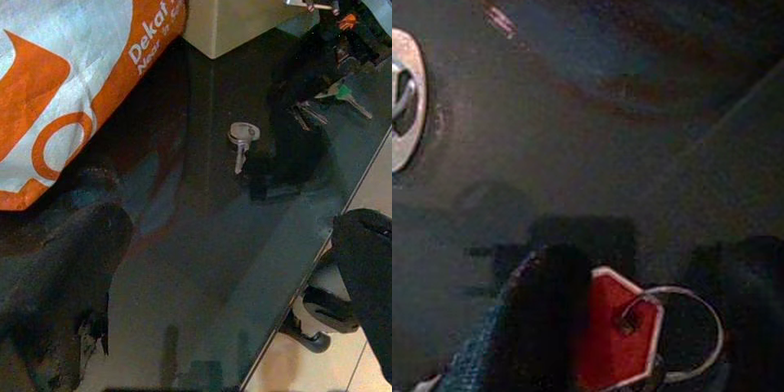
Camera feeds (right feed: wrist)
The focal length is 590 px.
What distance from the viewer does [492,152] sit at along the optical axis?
0.123m

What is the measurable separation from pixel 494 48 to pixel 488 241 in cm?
4.0

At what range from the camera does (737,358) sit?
3.93 inches

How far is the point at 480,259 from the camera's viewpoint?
0.401 feet

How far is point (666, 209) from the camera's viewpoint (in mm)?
119

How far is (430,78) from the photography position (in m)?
0.123

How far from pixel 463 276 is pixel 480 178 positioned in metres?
0.021

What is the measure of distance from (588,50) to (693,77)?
22 mm

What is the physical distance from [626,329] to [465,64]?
0.063m

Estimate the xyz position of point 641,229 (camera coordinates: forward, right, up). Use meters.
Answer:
(0.119, 0.011, -0.007)

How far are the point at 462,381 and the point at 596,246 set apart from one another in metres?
0.055

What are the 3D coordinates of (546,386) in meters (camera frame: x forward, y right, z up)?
(0.070, -0.005, -0.023)

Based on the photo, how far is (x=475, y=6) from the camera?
0.404 feet

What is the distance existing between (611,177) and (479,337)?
0.177 feet

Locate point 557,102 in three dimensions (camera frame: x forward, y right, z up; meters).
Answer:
(0.123, -0.006, 0.019)

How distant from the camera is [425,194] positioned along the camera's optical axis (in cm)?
12.4

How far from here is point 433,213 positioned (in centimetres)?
12.3

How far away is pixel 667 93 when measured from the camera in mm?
121
